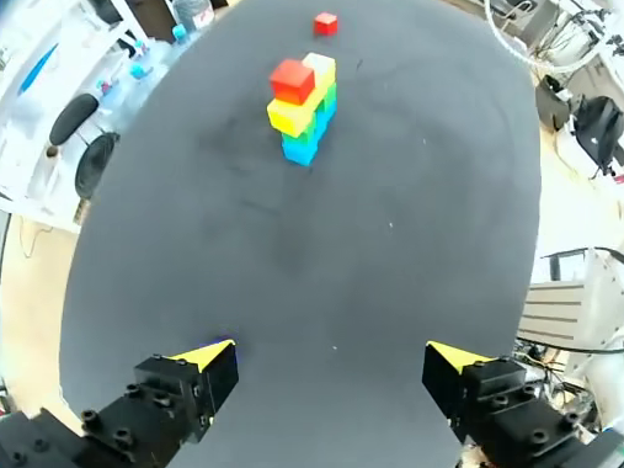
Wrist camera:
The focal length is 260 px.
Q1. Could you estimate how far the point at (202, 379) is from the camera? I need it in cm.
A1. I'd say 7.4 cm.

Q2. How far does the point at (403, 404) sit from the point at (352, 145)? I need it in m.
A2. Just about 0.321 m.

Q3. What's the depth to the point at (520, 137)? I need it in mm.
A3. Looks like 306 mm.

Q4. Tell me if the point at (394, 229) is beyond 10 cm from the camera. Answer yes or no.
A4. yes

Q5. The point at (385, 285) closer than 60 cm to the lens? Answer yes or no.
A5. yes

